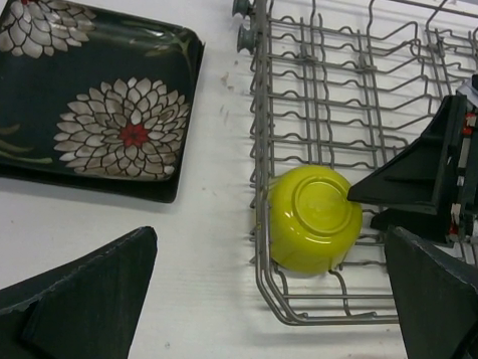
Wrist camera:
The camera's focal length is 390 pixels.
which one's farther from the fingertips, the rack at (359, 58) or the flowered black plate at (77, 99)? The rack
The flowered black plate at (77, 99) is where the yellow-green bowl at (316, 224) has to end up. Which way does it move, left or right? Left
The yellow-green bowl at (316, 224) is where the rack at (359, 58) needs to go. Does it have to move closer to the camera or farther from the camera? Closer
